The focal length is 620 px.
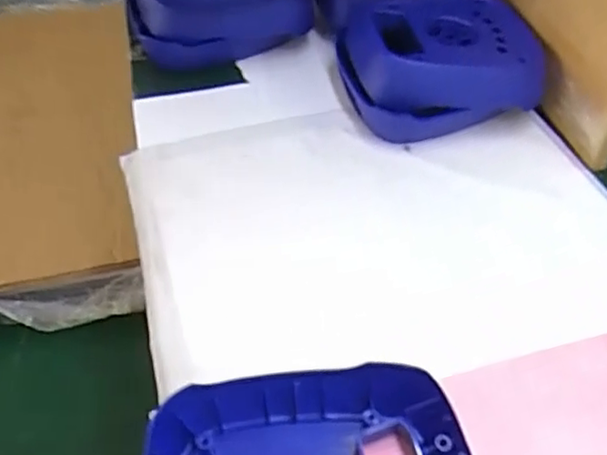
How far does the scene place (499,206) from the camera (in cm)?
57.7

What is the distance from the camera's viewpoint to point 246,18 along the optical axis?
65.4 centimetres

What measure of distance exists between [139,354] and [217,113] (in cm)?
84.5

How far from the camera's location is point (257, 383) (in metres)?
0.383

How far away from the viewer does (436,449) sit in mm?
356

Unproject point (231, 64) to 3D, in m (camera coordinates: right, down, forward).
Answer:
(-0.074, -0.171, 0.665)

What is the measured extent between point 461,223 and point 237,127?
23.6 centimetres

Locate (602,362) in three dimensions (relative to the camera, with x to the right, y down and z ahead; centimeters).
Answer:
(20.5, 9.3, 41.1)

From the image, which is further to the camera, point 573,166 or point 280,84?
point 280,84

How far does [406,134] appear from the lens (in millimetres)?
584

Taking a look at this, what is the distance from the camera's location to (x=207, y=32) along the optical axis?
0.646m

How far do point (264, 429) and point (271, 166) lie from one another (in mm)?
244

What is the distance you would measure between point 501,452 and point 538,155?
0.308 m

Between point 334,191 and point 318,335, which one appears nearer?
point 334,191

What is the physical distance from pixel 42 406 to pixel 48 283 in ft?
0.953

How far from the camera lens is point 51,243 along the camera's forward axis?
161.8cm

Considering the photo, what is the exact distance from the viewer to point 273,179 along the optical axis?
1.835ft

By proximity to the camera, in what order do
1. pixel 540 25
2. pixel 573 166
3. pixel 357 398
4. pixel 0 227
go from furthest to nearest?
1. pixel 0 227
2. pixel 540 25
3. pixel 573 166
4. pixel 357 398

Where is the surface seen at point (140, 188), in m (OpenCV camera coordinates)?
(-0.141, -0.034, 0.563)

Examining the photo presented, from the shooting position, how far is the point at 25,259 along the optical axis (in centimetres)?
162.0

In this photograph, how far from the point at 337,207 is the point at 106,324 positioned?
2.912 ft

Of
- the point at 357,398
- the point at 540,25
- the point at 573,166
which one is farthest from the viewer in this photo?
the point at 540,25
